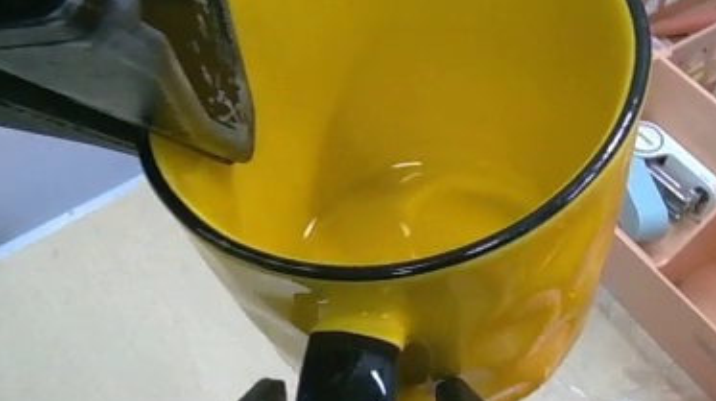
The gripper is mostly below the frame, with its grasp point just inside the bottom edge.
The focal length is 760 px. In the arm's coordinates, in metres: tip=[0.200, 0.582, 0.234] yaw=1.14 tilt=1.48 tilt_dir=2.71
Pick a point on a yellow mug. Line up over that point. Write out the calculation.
Yellow mug: pixel (444, 41)
Going straight down, the gripper lands at: (360, 395)
Error right in the image ~ 0.019 m
Error up in the image ~ 0.074 m
Image right, in the arm's axes = (cos(yaw), sin(yaw)) = (cos(1.14), sin(1.14)) = (0.418, 0.909)
Image up, in the arm's axes = (-sin(yaw), cos(yaw)) = (-0.909, 0.418)
Move = error right * image right + error up * image up = 0.019 * (0.418, 0.909) + 0.074 * (-0.909, 0.418) = (-0.059, 0.048) m
New position = tip + move = (0.200, 0.582) + (-0.059, 0.048) = (0.141, 0.630) m
Length of the move = sqrt((-0.059)**2 + 0.048**2) = 0.076 m
Already lined up (within 0.02 m)? 0.076 >= 0.02, so no
